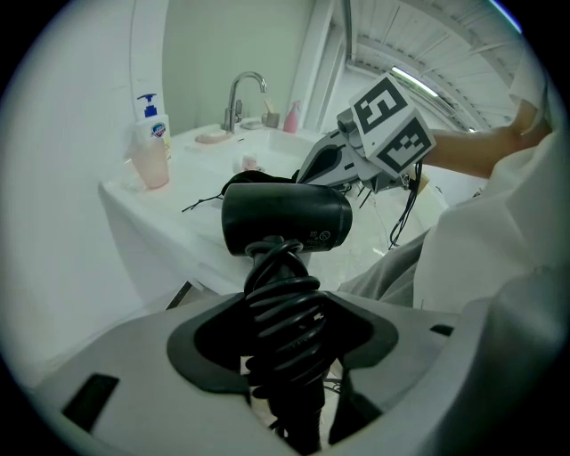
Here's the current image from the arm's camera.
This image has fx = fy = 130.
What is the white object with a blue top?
It is a pump bottle, like those used for hand soap.

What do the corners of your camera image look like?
Dark and rounded off

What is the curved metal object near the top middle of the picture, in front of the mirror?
A faucet

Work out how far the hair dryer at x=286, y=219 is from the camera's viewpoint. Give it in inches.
4.6

